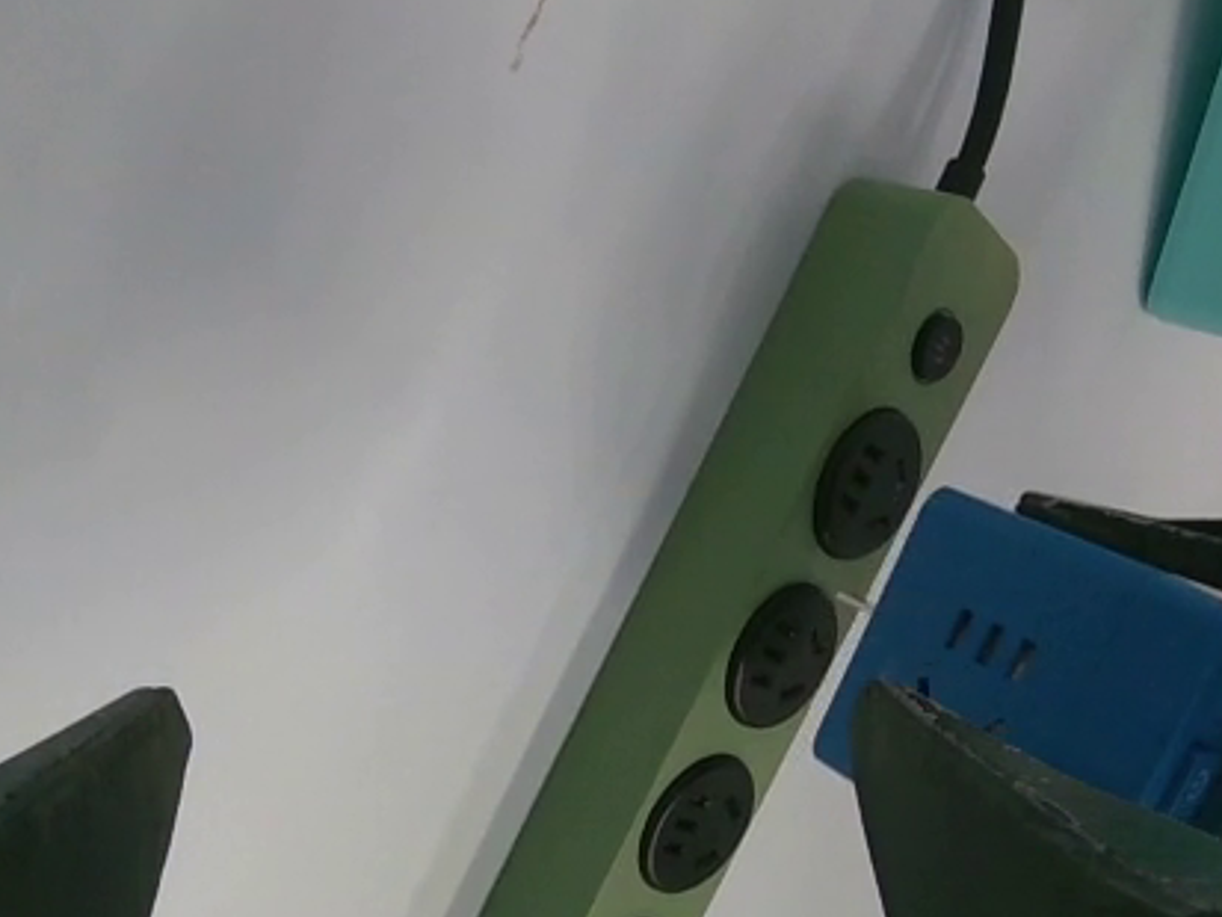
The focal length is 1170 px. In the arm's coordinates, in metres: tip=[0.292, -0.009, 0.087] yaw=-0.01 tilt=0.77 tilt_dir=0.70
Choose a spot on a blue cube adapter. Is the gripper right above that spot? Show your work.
Blue cube adapter: pixel (1102, 664)
Where the gripper would land: (272, 524)
Error right in the image ≈ 0.105 m
Error up in the image ≈ -0.021 m
Image right, in the arm's axes = (cos(yaw), sin(yaw)) = (cos(-0.01), sin(-0.01)) = (1.000, -0.010)
Image up, in the arm's axes = (-sin(yaw), cos(yaw)) = (0.010, 1.000)
Move = error right · image right + error up · image up = 0.105 · (1.000, -0.010) + (-0.021) · (0.010, 1.000) = (0.105, -0.022) m
Goal = tip + move = (0.292, -0.009) + (0.105, -0.022) = (0.397, -0.031) m
Distance to move = √(0.105² + (-0.022)²) = 0.107 m
Lined up (within 0.02 m)? 0.107 ≥ 0.02, so no
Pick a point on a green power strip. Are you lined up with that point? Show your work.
Green power strip: pixel (900, 300)
Where the gripper would land: (272, 524)
Error right in the image ≈ 0.137 m
Error up in the image ≈ 0.025 m
Image right, in the arm's axes = (cos(yaw), sin(yaw)) = (cos(-0.01), sin(-0.01)) = (1.000, -0.010)
Image up, in the arm's axes = (-sin(yaw), cos(yaw)) = (0.010, 1.000)
Move = error right · image right + error up · image up = 0.137 · (1.000, -0.010) + 0.025 · (0.010, 1.000) = (0.137, 0.024) m
Goal = tip + move = (0.292, -0.009) + (0.137, 0.024) = (0.429, 0.015) m
Distance to move = √(0.137² + 0.024²) = 0.139 m
Lined up (within 0.02 m)? 0.139 ≥ 0.02, so no
